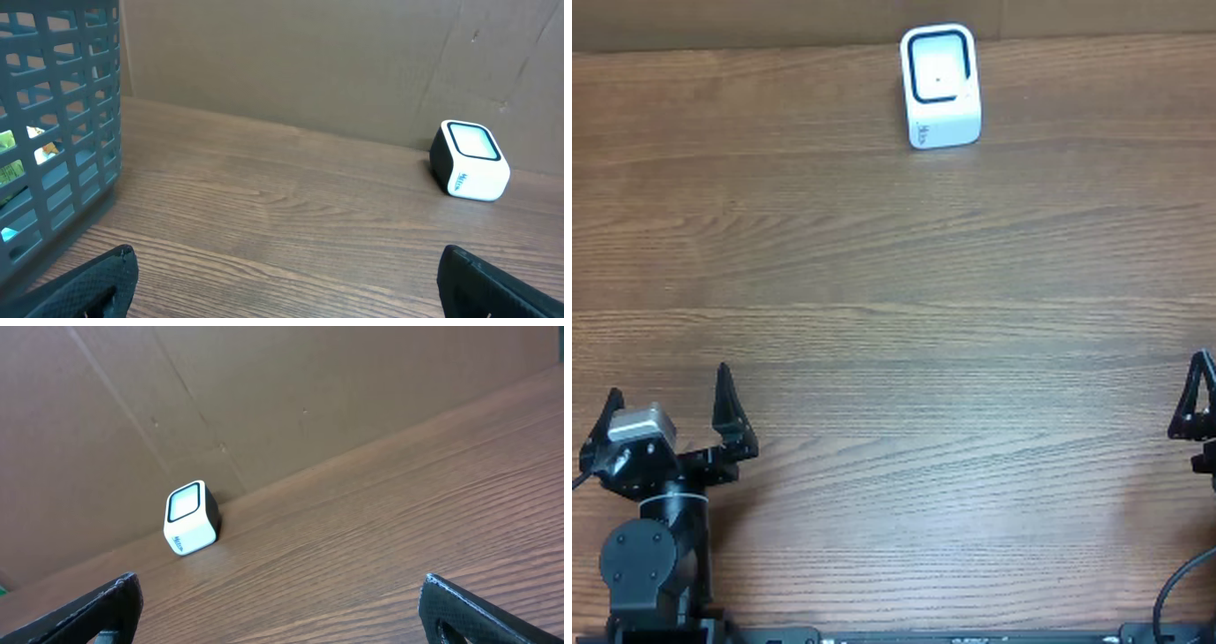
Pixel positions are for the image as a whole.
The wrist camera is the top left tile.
Is the basket @ (61, 132) leftward or rightward of the gripper? left
Still short of the basket @ (61, 132) after the jaws advance 9.3 cm straight ahead? (yes/no) Yes
